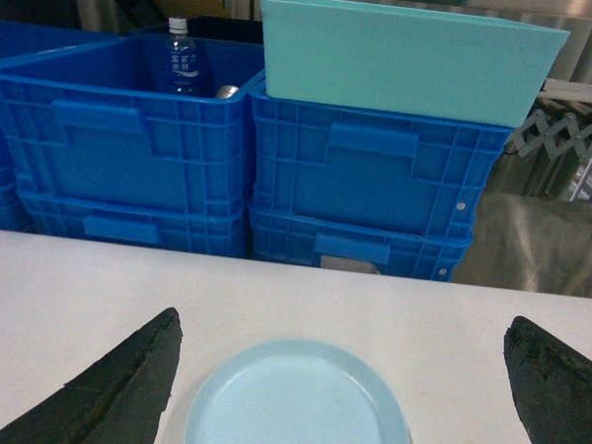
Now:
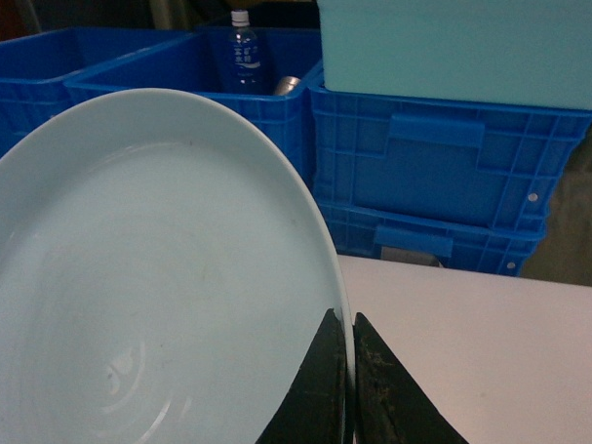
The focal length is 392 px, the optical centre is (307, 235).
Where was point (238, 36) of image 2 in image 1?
[175, 43]
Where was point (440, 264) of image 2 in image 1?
[378, 272]
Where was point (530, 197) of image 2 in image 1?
[458, 206]
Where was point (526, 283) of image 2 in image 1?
[456, 287]
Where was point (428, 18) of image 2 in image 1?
[366, 32]
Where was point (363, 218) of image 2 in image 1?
[303, 226]
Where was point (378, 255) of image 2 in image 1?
[318, 263]
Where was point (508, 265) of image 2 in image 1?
[440, 271]
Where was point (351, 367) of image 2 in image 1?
on the gripper
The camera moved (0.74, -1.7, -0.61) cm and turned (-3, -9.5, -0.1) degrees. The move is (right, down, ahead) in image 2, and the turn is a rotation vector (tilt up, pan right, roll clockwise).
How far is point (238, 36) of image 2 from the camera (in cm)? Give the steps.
Match in image 1: (175, 43)
Lens distortion: small
Corrected for the turn = (175, 43) rotated by (3, 9.5, 0.1) degrees = (242, 25)
Shift in y = 25 - 36 = -11 px
Pixels from centre = 25 - 235 = -210 px
Depth = (focal length × move down - pixels from centre × move ahead) / shift = (392 × (-1.7) - (-210) × (-0.61)) / (-11) = (-666.4 - 128.1) / (-11) = -794.5 / (-11) = 72.2 cm
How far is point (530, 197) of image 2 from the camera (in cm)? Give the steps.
Match in image 1: (458, 206)
Lens distortion: small
Corrected for the turn = (458, 206) rotated by (3, 9.5, 0.1) degrees = (540, 182)
Shift in y = 182 - 197 = -15 px
Pixels from centre = 182 - 235 = -53 px
Depth = (focal length × move down - pixels from centre × move ahead) / shift = (392 × (-1.7) - (-53) × (-0.61)) / (-15) = (-666.4 - 32.33) / (-15) = -698.73 / (-15) = 46.6 cm
